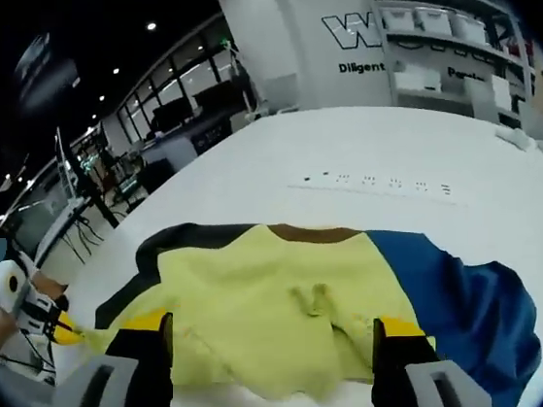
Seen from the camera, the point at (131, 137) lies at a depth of 511.3 cm.
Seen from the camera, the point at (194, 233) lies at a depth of 27.7 cm.
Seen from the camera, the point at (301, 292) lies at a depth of 16.2 cm.
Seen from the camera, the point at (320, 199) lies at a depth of 28.5 cm.
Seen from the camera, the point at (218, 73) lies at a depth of 304.2 cm.
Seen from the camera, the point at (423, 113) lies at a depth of 53.2 cm.
